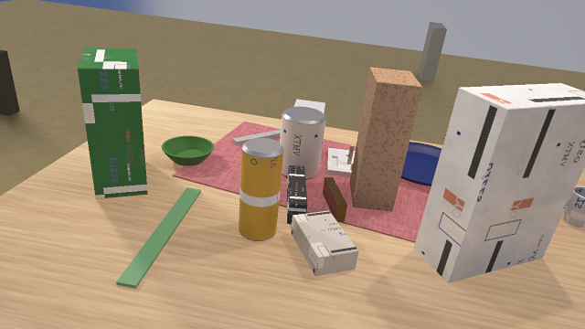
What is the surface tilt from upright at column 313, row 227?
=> 90°
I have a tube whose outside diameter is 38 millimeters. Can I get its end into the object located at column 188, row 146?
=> yes
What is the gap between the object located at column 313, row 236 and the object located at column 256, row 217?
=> 20 millimeters
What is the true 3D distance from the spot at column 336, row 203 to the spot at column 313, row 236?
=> 91 millimeters
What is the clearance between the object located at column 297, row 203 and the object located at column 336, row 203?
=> 32 millimeters
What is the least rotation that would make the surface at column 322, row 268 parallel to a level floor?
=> 90°
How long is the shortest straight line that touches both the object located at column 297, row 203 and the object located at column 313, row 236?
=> 9 millimeters
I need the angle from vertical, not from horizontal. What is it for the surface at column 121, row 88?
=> 0°
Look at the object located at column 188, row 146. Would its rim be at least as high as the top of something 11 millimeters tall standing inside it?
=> yes
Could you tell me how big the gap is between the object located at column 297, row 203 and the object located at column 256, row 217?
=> 19 millimeters
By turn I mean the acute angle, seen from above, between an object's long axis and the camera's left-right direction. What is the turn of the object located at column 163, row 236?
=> 81°
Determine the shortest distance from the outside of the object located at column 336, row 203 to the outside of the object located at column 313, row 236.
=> 18 millimeters
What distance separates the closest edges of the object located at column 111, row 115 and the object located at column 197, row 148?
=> 29 millimeters
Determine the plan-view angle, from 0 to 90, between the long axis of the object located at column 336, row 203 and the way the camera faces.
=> 13°
